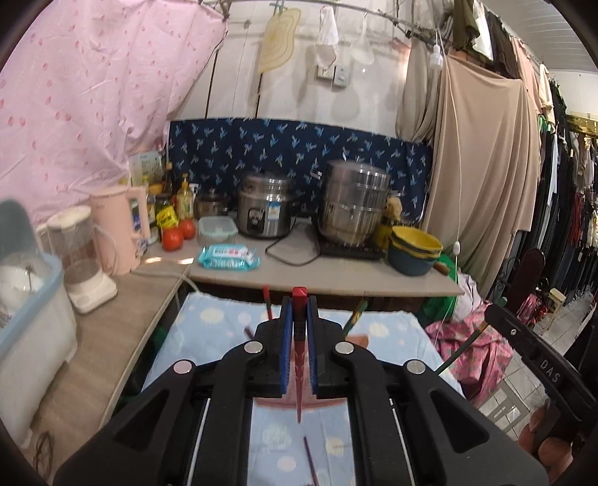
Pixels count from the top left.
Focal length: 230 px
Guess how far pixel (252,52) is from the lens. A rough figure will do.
94 cm
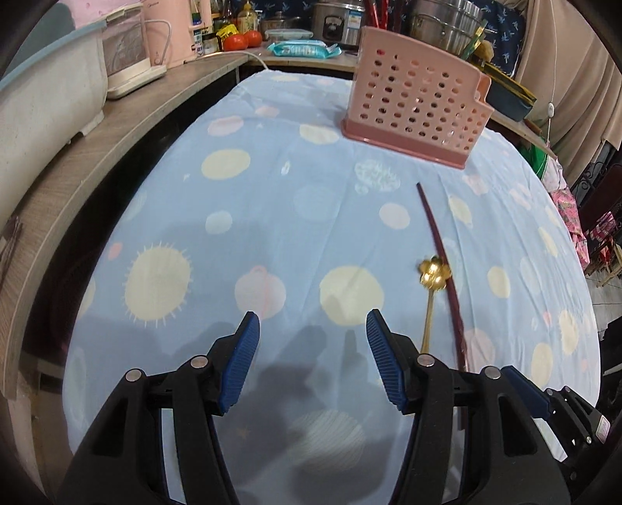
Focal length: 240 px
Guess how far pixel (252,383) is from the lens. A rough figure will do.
13 cm
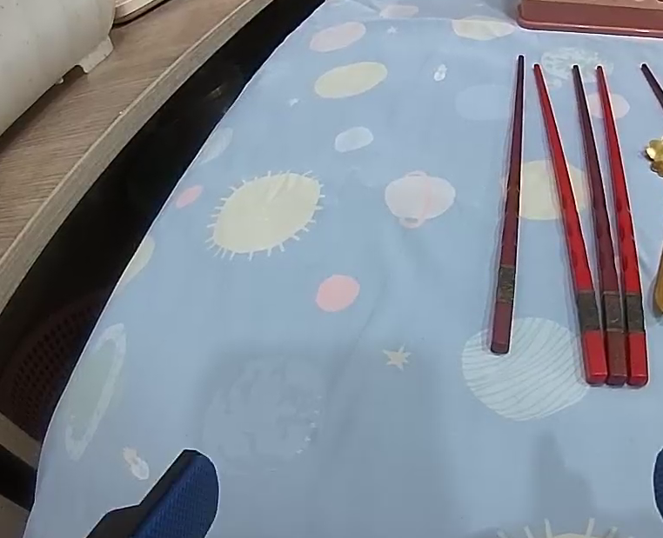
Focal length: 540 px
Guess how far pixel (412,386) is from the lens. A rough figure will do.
19 cm
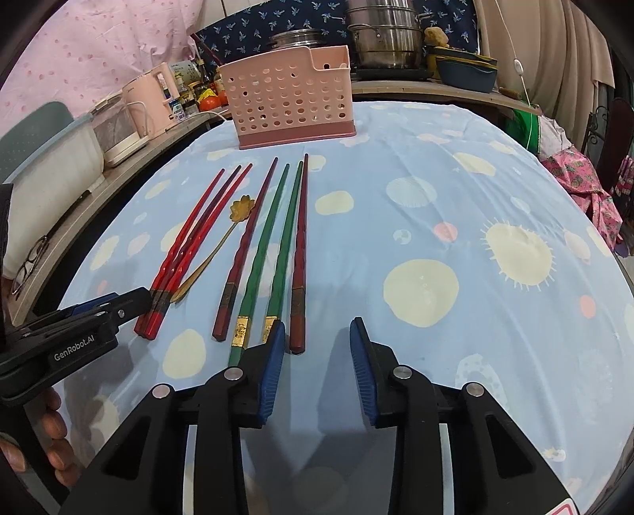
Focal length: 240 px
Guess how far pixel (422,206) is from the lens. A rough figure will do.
18 cm
